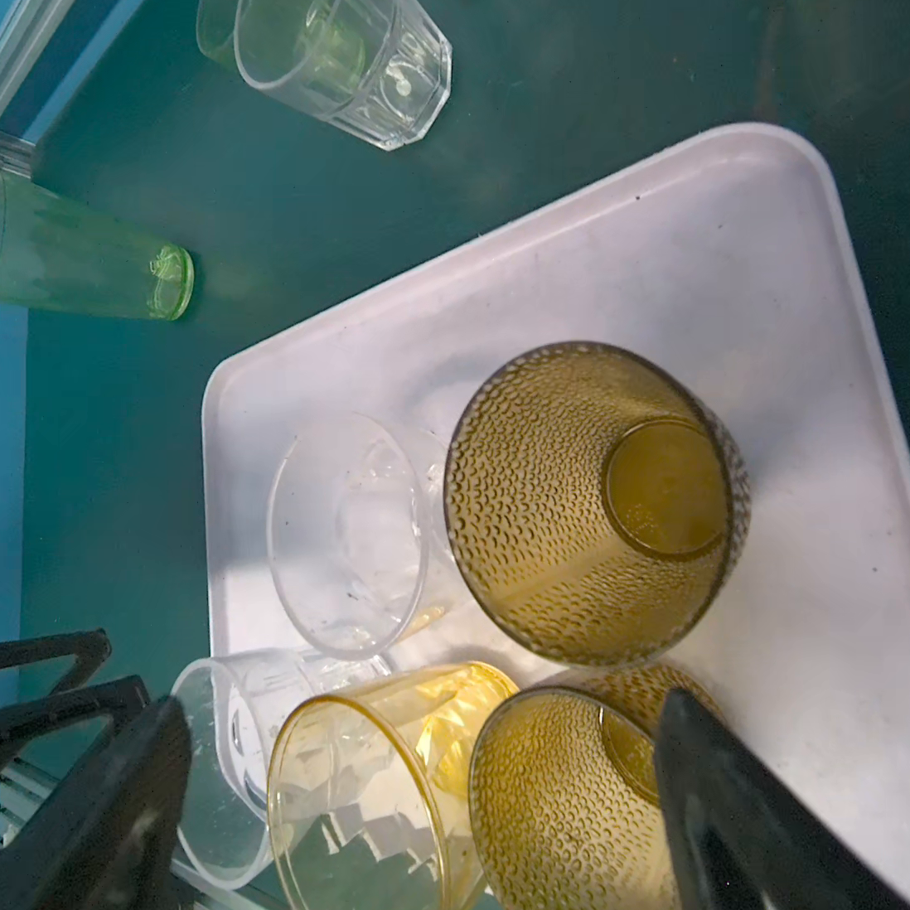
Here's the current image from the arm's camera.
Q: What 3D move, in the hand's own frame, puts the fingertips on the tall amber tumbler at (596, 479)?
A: Right by 7.4 centimeters / down by 2.9 centimeters / forward by 12.3 centimeters
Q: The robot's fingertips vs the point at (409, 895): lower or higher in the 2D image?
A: Higher
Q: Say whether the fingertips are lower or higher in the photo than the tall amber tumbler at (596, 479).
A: Lower
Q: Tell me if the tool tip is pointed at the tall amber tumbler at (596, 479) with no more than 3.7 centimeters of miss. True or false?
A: False
